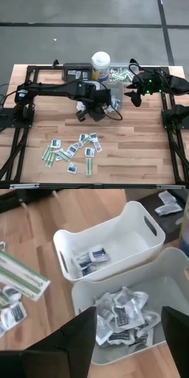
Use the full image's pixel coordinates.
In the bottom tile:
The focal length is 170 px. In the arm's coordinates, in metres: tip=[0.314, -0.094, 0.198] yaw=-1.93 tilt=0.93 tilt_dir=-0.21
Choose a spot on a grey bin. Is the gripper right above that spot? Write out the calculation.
Grey bin: at (144, 310)
Going straight down, the gripper lands at: (144, 351)
Offset right in the picture: about 0.003 m
Offset up in the picture: about 0.080 m
Picture right, in the arm's axes = (cos(yaw), sin(yaw)) = (cos(-1.93), sin(-1.93)) = (-0.352, -0.936)
Picture up, in the arm's axes = (-sin(yaw), cos(yaw)) = (0.936, -0.352)
Move = offset right * picture right + offset up * picture up = 0.003 * (-0.352, -0.936) + 0.080 * (0.936, -0.352) = (0.074, -0.031) m
New position = tip + move = (0.314, -0.094) + (0.074, -0.031) = (0.388, -0.125) m
Distance to move = sqrt(0.074^2 + (-0.031)^2) = 0.080 m
Lined up (within 0.02 m)? 0.080 >= 0.02, so no
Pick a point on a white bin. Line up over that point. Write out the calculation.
White bin: at (107, 241)
Going straight down, the gripper lands at: (144, 351)
Offset right in the picture: about -0.068 m
Offset up in the picture: about 0.263 m
Picture right, in the arm's axes = (cos(yaw), sin(yaw)) = (cos(-1.93), sin(-1.93)) = (-0.352, -0.936)
Picture up, in the arm's axes = (-sin(yaw), cos(yaw)) = (0.936, -0.352)
Move = offset right * picture right + offset up * picture up = -0.068 * (-0.352, -0.936) + 0.263 * (0.936, -0.352) = (0.270, -0.029) m
New position = tip + move = (0.314, -0.094) + (0.270, -0.029) = (0.584, -0.123) m
Distance to move = sqrt(0.270^2 + (-0.029)^2) = 0.272 m
Lined up before the move (within 0.02 m)? 0.272 >= 0.02, so no
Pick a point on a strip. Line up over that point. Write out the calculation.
Strip: at (18, 273)
Going straight down, the gripper lands at: (144, 351)
Offset right in the picture: about -0.150 m
Offset up in the picture: about 0.086 m
Picture right, in the arm's axes = (cos(yaw), sin(yaw)) = (cos(-1.93), sin(-1.93)) = (-0.352, -0.936)
Picture up, in the arm's axes = (-sin(yaw), cos(yaw)) = (0.936, -0.352)
Move = offset right * picture right + offset up * picture up = -0.150 * (-0.352, -0.936) + 0.086 * (0.936, -0.352) = (0.133, 0.110) m
New position = tip + move = (0.314, -0.094) + (0.133, 0.110) = (0.447, 0.016) m
Distance to move = sqrt(0.133^2 + 0.110^2) = 0.173 m
Lined up before the move (within 0.02 m)? 0.173 >= 0.02, so no
